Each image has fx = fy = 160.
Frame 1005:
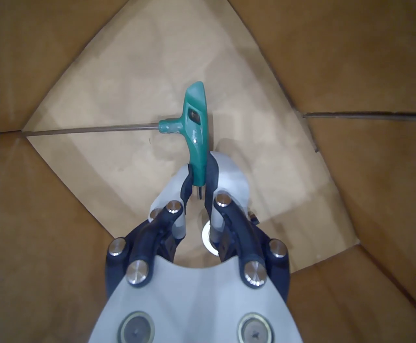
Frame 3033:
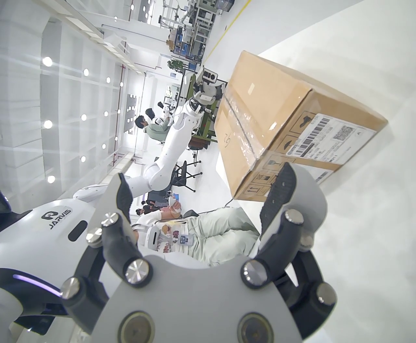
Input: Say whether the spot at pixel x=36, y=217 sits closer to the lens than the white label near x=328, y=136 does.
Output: No
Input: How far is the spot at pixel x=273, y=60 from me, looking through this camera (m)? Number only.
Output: 0.541
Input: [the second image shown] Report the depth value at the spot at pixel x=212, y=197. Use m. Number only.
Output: 2.434
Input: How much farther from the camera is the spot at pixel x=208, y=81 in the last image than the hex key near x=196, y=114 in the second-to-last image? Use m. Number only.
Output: 0.484
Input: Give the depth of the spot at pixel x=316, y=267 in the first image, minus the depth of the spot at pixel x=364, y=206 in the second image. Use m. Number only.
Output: -0.073
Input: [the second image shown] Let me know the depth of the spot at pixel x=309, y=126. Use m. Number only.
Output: 0.211
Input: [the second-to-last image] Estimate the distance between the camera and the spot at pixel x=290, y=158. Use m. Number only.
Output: 0.126
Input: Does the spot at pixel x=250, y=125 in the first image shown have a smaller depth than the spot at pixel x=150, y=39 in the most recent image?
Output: Yes
